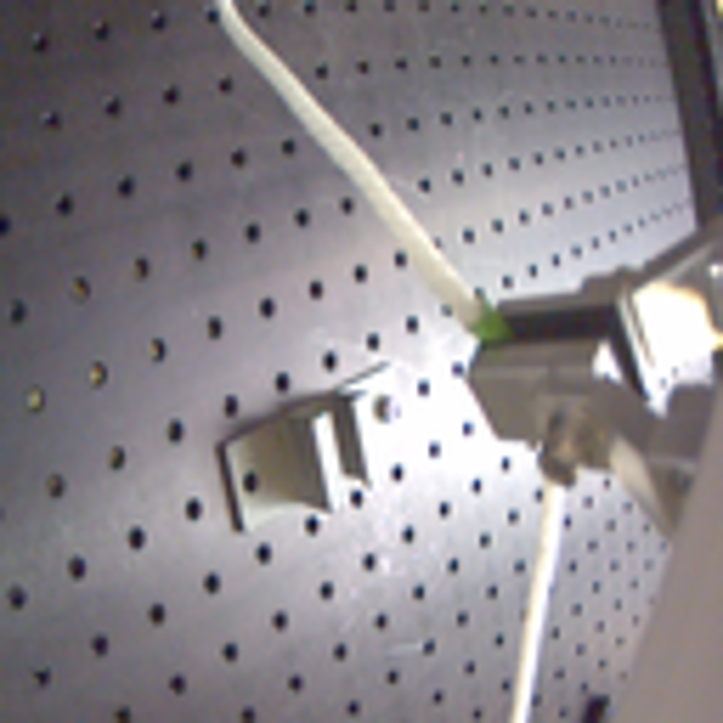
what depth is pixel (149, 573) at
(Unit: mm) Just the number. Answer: 214
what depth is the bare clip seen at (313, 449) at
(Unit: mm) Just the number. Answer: 228
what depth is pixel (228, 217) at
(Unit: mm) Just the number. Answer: 233
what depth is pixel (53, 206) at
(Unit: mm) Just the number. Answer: 193
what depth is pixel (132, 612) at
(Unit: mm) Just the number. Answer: 209
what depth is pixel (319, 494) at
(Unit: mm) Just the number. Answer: 232
